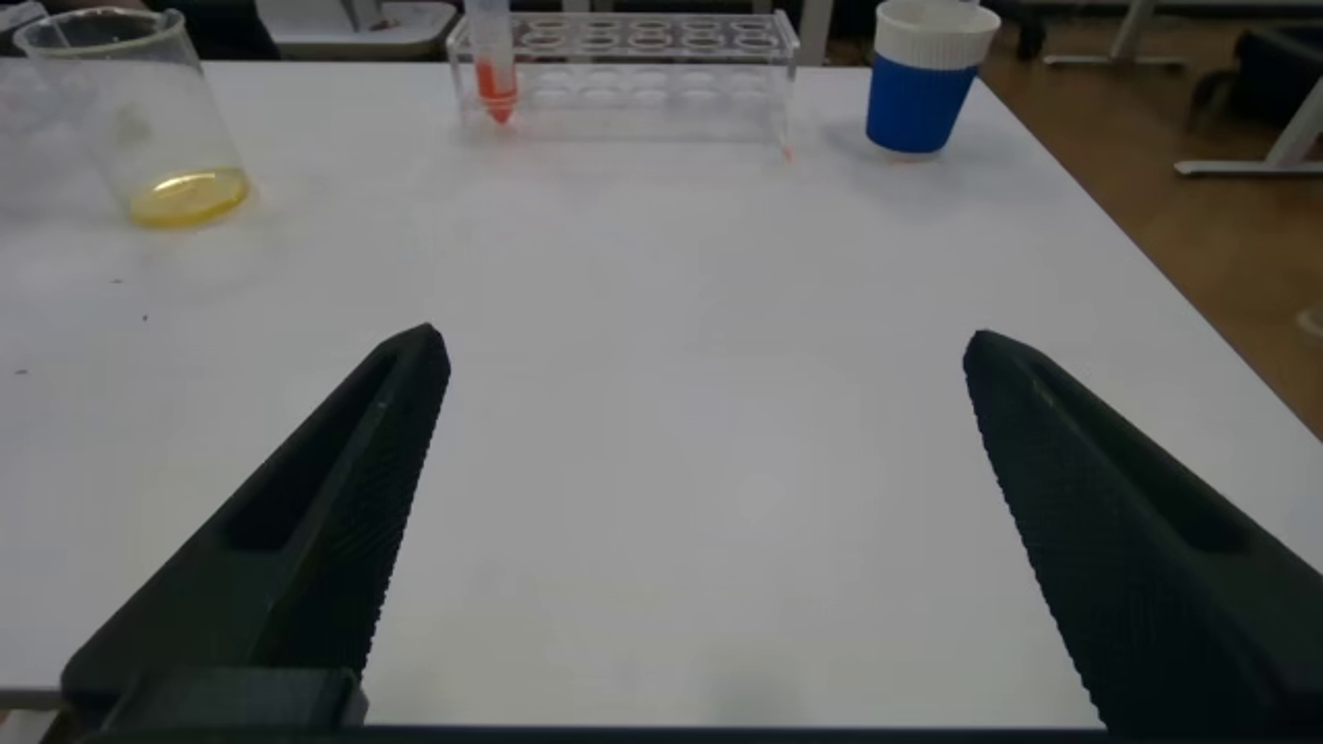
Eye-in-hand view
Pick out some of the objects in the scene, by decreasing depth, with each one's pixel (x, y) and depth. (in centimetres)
clear test tube rack: [579, 75], 48.3 cm
plastic centrifuge tube: [490, 36], 45.1 cm
blue paper cup: [929, 52], 42.4 cm
clear plastic cup: [133, 85], 35.4 cm

